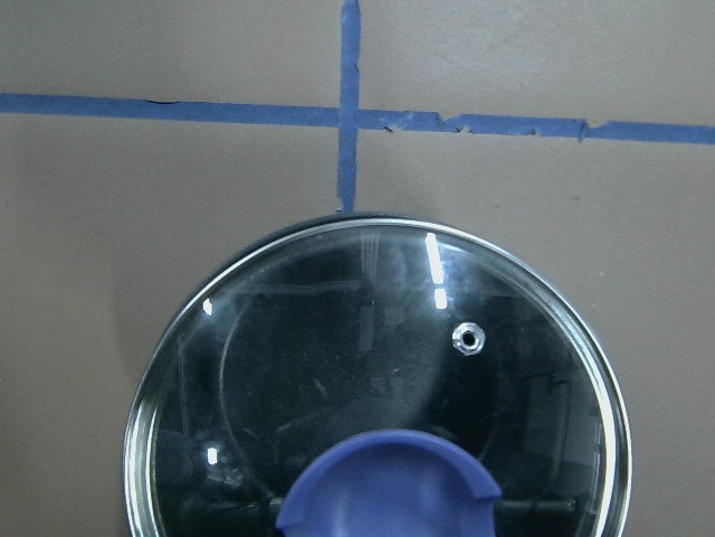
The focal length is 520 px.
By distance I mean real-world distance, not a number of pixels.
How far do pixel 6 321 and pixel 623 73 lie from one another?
1.159 feet

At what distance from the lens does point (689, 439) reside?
11.45 inches

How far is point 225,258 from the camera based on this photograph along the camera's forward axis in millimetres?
274

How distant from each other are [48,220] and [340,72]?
0.171 meters

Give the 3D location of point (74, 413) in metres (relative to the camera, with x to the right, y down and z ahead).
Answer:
(-0.151, 0.075, 0.275)

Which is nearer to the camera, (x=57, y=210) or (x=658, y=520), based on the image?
(x=57, y=210)

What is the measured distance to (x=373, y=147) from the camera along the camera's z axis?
10.82 inches

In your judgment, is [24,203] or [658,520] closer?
[24,203]

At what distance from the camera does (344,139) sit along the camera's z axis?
274 mm

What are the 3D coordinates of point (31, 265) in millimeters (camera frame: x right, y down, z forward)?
(-170, -3, 271)

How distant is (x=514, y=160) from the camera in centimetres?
27.8

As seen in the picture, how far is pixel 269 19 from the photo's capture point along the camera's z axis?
10.60 inches

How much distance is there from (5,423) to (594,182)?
0.340 meters

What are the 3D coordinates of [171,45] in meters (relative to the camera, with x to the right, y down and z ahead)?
(-0.096, -0.117, 0.268)

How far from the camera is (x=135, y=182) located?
10.67 inches

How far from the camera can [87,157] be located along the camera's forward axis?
269 mm

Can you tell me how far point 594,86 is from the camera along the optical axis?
278 millimetres

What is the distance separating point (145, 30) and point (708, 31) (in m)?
0.299

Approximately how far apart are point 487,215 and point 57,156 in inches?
8.96

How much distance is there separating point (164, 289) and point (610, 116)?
0.255 m
